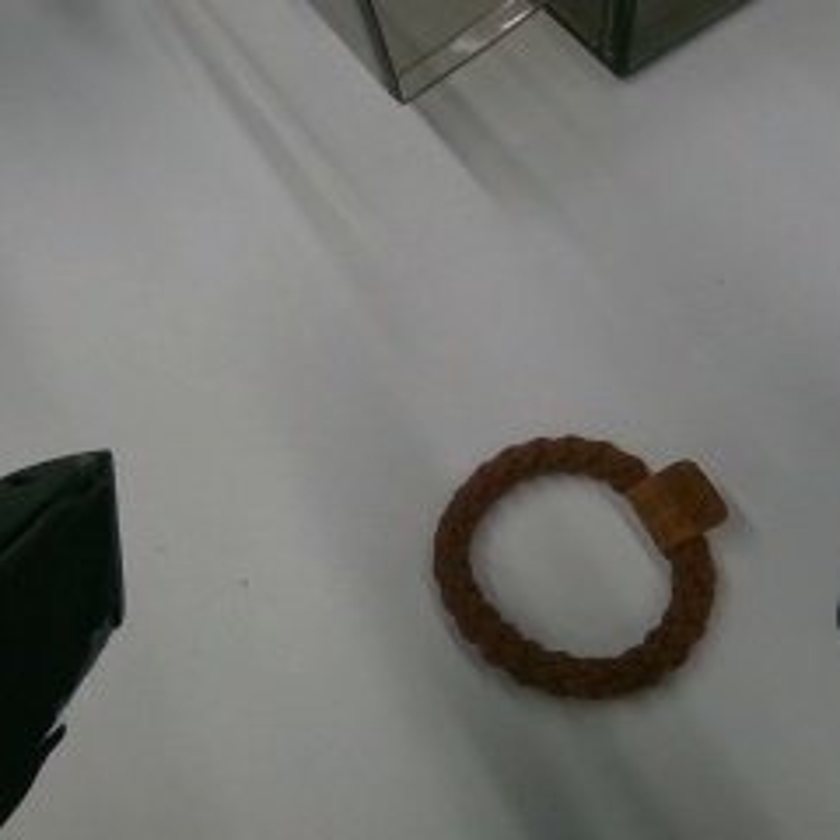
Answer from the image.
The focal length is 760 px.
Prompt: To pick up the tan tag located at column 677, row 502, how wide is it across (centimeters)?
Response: 1.5 centimeters

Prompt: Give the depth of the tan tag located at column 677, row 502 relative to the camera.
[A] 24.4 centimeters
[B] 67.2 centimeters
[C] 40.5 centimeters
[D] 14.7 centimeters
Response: [D]

